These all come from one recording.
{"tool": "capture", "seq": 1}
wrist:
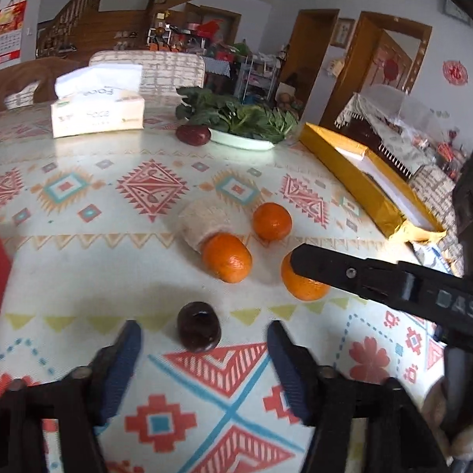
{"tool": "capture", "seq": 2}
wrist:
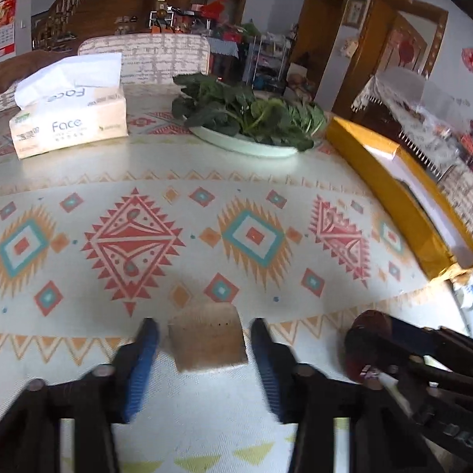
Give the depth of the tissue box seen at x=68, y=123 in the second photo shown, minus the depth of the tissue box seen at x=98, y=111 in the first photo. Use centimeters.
-6.9 cm
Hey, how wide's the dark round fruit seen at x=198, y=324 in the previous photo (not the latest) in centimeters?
2.4 cm
